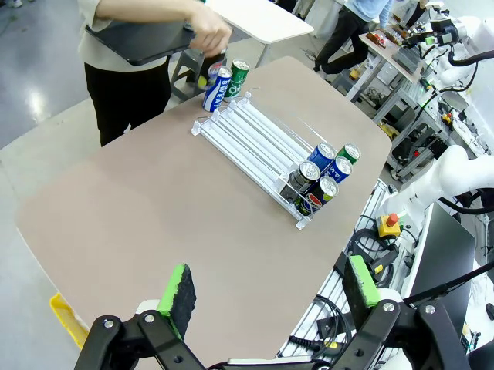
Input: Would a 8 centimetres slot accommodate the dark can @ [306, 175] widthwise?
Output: Yes.
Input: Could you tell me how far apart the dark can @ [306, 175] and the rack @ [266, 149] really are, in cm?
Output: 19.4 centimetres.
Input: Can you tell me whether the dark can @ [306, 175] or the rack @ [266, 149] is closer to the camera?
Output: The dark can.
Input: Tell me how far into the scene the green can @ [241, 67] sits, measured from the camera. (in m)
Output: 0.731 metres.
